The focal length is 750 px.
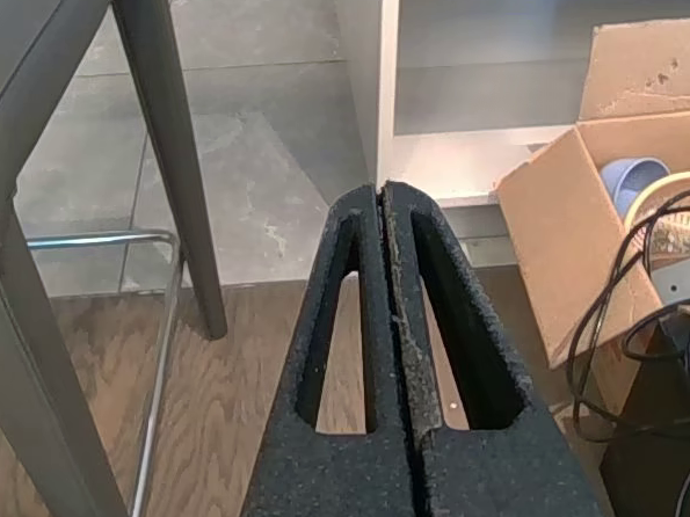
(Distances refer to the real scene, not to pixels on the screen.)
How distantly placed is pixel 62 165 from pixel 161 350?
1.773 ft

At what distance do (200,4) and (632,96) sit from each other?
3.448ft

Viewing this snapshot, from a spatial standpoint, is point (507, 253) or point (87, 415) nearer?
point (87, 415)

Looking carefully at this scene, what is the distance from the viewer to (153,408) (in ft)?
2.38

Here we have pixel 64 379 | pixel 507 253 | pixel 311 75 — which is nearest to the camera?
pixel 64 379

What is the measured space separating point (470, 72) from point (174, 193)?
23.23 inches

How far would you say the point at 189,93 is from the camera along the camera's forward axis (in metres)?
1.34

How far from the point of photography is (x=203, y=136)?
4.093 ft

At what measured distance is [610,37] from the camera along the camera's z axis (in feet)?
2.67

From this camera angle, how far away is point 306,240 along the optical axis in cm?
106.6

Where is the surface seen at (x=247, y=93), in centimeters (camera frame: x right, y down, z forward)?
(-17.9, -30.0, 133.9)

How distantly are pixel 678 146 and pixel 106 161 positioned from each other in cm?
84.9

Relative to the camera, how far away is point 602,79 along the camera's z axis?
33.19 inches

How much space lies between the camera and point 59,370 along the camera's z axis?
38.6 centimetres

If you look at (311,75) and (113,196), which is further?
(311,75)

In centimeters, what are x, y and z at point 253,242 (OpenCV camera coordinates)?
(-13.2, -2.3, 105.9)

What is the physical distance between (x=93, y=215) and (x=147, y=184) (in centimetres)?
9.9

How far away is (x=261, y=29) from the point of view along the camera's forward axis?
59.49 inches

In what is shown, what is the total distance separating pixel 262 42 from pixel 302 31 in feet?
0.29

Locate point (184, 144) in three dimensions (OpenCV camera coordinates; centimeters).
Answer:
(-16.1, -11.4, 73.7)

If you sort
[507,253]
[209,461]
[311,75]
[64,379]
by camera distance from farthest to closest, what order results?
[311,75]
[507,253]
[209,461]
[64,379]

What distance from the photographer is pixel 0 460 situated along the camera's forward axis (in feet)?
2.68
